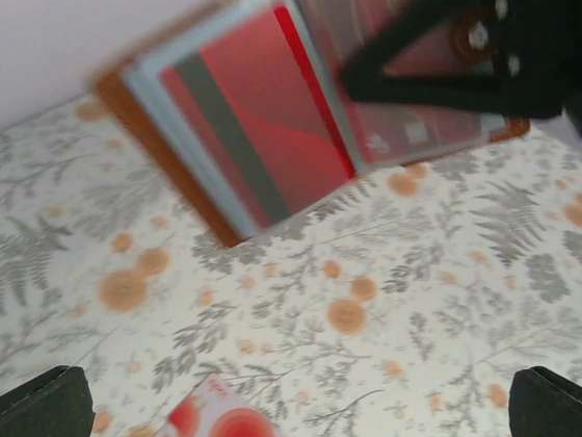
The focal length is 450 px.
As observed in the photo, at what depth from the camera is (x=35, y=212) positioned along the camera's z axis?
46.5 cm

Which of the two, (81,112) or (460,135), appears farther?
(81,112)

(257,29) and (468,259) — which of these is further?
(468,259)

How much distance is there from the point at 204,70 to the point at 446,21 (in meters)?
0.089

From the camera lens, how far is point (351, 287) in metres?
0.476

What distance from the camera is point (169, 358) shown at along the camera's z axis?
39.6 cm

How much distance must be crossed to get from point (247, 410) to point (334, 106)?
287 millimetres

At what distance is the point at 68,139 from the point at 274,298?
0.314 m

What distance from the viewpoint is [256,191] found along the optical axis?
0.200 m

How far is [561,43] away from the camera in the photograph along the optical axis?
5.47 inches

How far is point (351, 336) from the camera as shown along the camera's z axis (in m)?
0.440

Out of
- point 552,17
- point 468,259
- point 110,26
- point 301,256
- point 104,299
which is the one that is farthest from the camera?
point 110,26

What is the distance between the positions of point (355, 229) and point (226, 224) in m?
0.339

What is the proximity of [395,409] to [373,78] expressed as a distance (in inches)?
12.86

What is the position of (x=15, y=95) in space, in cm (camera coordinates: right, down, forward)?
(-31.8, -14.2, 51.9)

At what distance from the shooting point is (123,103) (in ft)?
0.555

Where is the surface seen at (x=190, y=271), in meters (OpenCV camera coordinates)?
(-0.101, 0.053, 0.454)

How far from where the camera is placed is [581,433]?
0.070m

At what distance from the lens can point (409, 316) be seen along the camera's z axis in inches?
18.31

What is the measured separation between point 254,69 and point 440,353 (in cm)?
37.0

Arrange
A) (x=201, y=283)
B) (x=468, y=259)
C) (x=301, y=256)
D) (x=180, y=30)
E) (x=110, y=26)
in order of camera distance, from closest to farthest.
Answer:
(x=180, y=30) → (x=201, y=283) → (x=301, y=256) → (x=468, y=259) → (x=110, y=26)

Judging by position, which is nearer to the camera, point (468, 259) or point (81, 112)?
point (468, 259)

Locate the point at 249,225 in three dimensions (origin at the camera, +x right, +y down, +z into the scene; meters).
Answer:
(-0.019, 0.003, 0.206)
